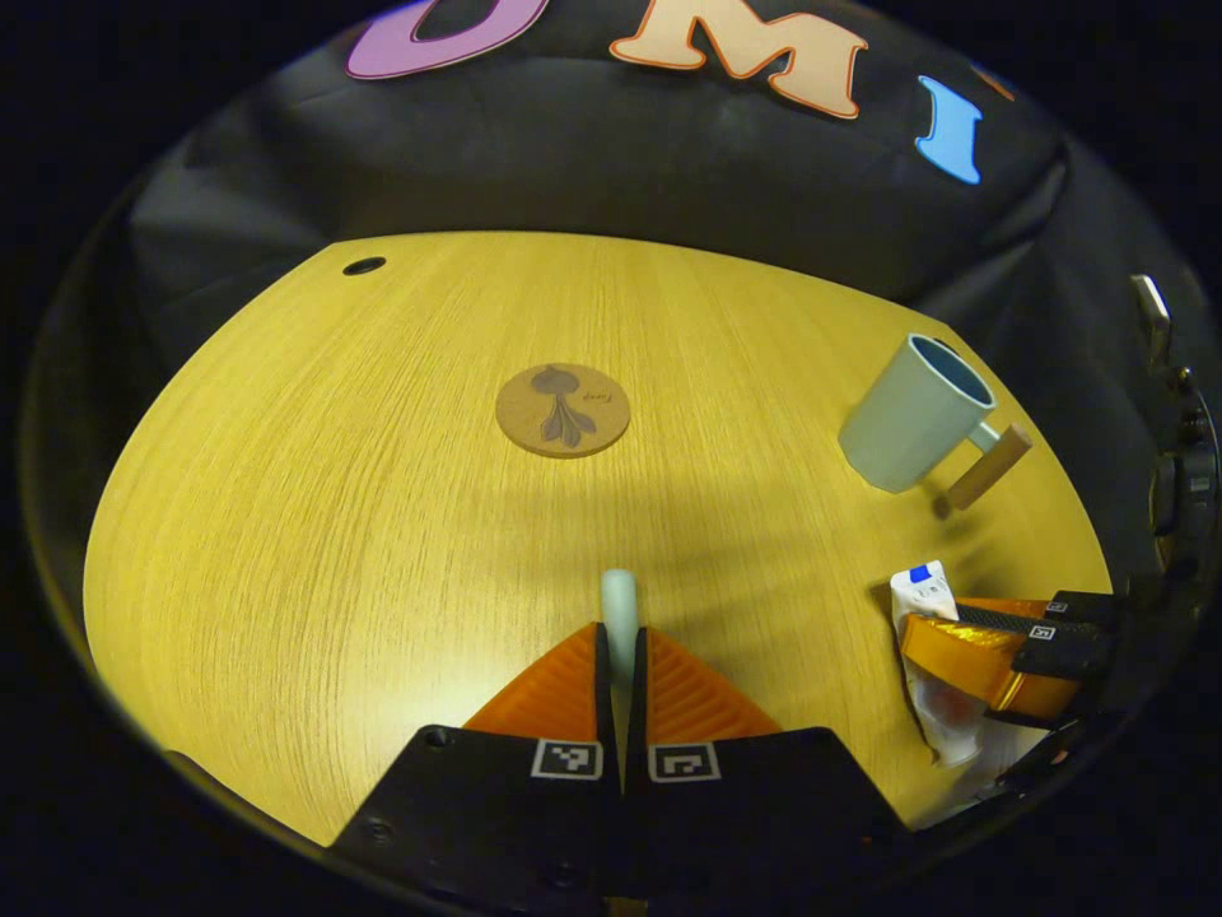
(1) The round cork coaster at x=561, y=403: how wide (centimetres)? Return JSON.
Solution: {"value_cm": 7.8}
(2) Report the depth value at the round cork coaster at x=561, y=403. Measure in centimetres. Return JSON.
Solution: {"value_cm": 23.8}
